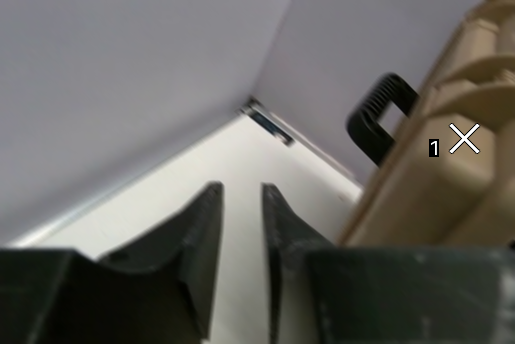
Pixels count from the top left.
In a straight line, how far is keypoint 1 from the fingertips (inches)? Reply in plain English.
About 3.8 in.

